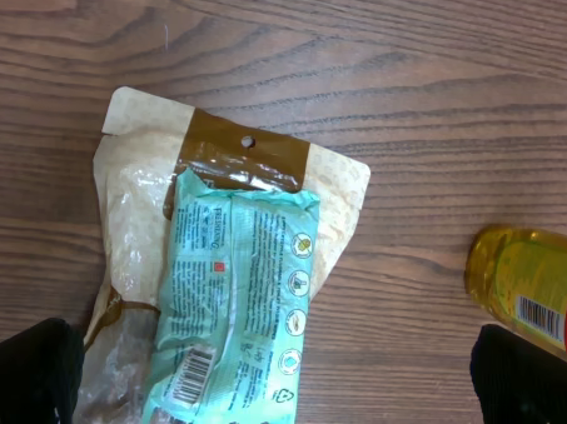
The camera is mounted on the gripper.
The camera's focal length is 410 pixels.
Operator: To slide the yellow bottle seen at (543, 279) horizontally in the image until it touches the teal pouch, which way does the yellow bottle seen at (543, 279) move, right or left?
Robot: left
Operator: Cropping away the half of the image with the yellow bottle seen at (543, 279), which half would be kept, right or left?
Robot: left
